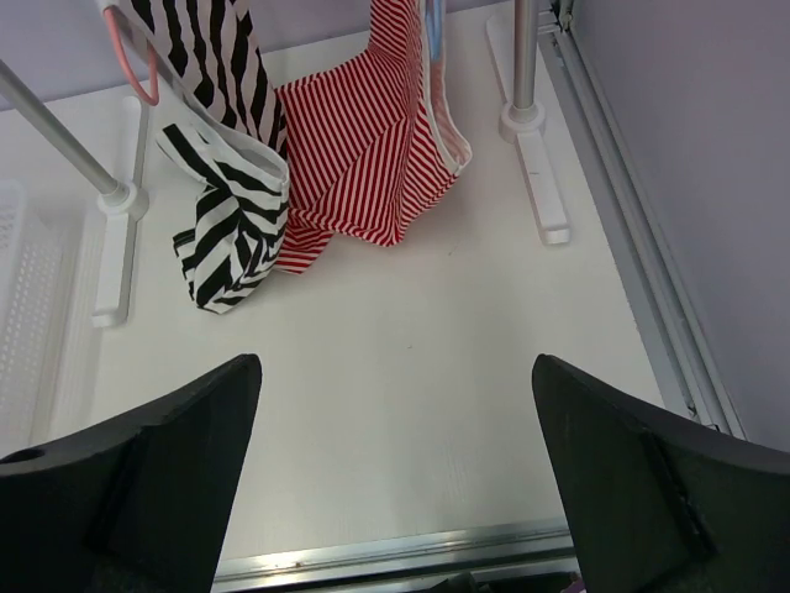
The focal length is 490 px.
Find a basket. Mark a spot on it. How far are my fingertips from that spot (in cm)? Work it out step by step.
Where the fingertips would meet: pixel (394, 365), depth ≈ 14.9 cm
Basket: pixel (31, 252), depth ≈ 56.2 cm
Forward = object depth − fingertip depth = 56.2 − 14.9 = 41.3 cm
Right of the fingertips ≈ -43.2 cm
Down from the fingertips ≈ -7.7 cm
Straight-line distance = √(forward² + right² + down²) = √(41.3² + (-43.2)² + (-7.7)²) = 60.3 cm
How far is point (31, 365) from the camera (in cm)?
55.0
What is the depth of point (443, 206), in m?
0.59
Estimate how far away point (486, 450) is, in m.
0.48
